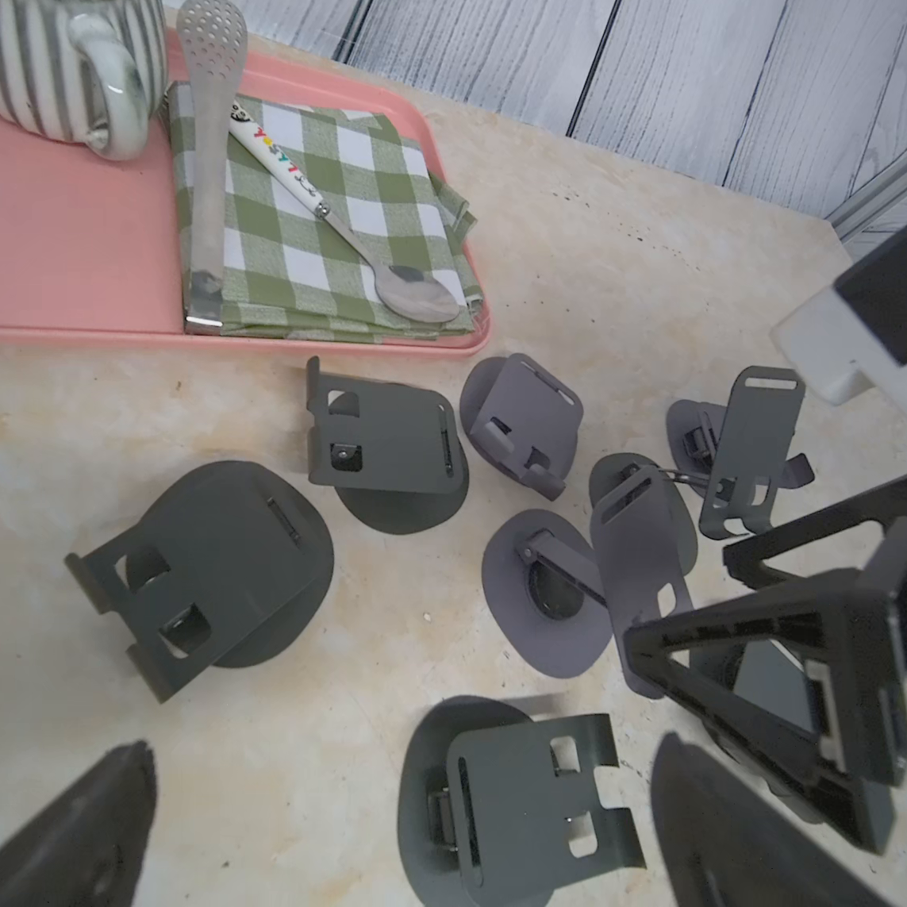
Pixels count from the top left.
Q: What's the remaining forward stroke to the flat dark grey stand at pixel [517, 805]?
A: About 2.8 inches.
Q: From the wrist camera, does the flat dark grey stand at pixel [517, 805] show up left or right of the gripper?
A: Pretty sure it's right.
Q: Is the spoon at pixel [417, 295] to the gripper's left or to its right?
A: Right, I think.
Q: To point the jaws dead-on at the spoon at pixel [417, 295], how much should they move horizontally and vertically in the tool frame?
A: In gripper coordinates, pointing the fingers straight at the spoon at pixel [417, 295] calls for a shift of 0.6 inches to the right and 1.1 inches up.
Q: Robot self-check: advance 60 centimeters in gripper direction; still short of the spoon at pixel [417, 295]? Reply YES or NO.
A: NO
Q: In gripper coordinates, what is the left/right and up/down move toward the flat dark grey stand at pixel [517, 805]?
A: Shift 2.0 inches to the right and 5.0 inches down.
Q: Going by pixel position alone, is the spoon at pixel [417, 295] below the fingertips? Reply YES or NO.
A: NO.
